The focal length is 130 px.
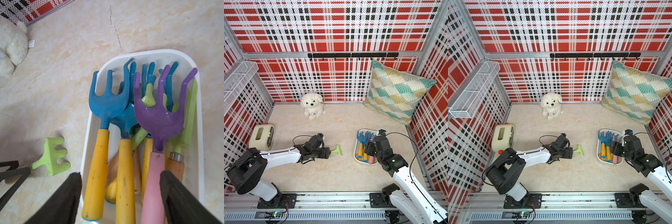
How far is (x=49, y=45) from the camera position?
16.65 inches

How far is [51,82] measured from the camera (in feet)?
1.232

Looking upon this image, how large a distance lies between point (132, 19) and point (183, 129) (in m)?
0.289

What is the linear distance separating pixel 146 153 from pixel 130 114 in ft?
0.203

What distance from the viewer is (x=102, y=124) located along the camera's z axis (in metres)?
0.194

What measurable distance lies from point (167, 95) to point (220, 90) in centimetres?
9.7

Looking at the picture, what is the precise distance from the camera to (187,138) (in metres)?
0.150

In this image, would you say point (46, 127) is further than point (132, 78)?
Yes

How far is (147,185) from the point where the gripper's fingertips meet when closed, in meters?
0.073

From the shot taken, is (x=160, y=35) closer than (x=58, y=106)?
Yes

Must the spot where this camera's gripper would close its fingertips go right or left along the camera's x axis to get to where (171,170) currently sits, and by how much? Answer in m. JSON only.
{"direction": "right", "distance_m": 0.075}

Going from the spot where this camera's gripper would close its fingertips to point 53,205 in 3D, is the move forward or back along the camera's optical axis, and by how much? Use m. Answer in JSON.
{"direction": "back", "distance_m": 0.027}

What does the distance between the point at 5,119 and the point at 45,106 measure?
0.162 m

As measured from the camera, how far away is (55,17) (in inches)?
17.71

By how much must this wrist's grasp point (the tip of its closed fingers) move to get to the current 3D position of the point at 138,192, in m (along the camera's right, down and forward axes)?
(0.037, 0.070, 0.104)

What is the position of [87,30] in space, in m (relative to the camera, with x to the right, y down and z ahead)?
(-0.072, -0.226, 0.372)

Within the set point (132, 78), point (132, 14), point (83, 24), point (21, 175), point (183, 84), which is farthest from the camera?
point (83, 24)

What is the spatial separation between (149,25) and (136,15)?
5.3cm

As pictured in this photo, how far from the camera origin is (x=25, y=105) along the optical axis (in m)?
0.394

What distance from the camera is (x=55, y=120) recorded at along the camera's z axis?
333 mm

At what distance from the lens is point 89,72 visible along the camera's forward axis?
0.330 meters

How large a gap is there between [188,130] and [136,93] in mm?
83

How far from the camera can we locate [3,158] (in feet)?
1.228

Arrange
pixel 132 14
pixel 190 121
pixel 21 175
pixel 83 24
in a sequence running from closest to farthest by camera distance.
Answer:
pixel 190 121 → pixel 21 175 → pixel 132 14 → pixel 83 24

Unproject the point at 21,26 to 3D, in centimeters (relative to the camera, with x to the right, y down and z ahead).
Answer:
(-31.0, -27.4, 44.6)

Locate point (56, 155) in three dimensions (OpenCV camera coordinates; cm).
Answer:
(-11.7, 8.6, 27.8)

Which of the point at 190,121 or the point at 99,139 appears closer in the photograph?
the point at 190,121
